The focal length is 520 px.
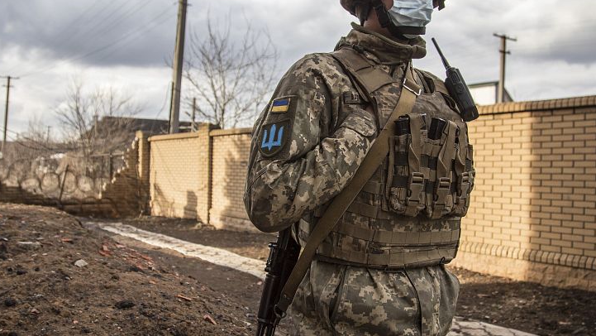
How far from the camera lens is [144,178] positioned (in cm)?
1543

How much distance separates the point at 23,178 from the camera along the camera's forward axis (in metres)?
23.6

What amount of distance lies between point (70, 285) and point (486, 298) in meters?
4.21

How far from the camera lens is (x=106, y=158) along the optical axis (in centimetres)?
1745

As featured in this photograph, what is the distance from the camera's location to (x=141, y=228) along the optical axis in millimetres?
11924

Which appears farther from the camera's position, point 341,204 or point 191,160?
point 191,160

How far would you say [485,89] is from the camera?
25.3m

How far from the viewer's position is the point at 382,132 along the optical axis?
147 cm

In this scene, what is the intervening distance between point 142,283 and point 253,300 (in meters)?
1.74

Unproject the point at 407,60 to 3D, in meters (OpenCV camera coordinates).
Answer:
(0.35, -0.35, 1.69)

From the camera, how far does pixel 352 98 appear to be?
4.96ft

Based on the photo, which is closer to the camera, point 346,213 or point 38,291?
point 346,213

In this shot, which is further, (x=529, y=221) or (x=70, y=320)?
(x=529, y=221)

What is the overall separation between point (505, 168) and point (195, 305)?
166 inches

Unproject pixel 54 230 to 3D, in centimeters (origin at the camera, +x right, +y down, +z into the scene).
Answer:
(-244, 63, 517)

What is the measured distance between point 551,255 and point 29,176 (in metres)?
26.5

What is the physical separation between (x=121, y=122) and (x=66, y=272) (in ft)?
71.9

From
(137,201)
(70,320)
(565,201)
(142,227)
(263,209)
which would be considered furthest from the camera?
(137,201)

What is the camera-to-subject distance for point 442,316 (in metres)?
1.58

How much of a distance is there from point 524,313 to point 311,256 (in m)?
4.38

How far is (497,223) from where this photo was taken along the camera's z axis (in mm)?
6353

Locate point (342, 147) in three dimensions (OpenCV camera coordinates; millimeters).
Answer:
(117, -53, 1380)

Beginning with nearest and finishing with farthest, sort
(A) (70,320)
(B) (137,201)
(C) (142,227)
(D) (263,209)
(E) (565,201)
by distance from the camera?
(D) (263,209), (A) (70,320), (E) (565,201), (C) (142,227), (B) (137,201)
